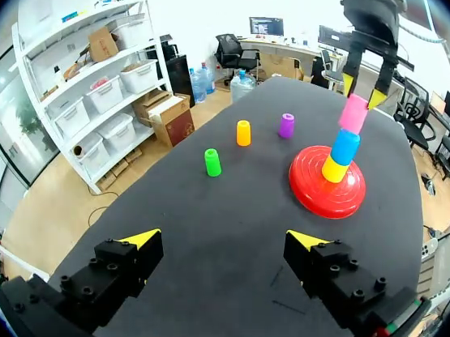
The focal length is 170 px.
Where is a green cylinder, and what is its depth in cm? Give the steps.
Location: (212, 163)
Edge pixels: (209, 148), (215, 176)
Size in the image = √((215 - 209)² + (176 - 148)²) = 29 px
True size ≈ 5.8 cm
Distance = focal length · true size / size in the image = 170 · 5.8 / 29 = 34.0 cm
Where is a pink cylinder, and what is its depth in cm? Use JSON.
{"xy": [354, 113], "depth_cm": 19.8}
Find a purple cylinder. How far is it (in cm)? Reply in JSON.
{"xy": [286, 130], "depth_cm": 40.7}
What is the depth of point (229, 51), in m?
2.06
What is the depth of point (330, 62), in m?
1.43
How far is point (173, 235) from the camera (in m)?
0.27
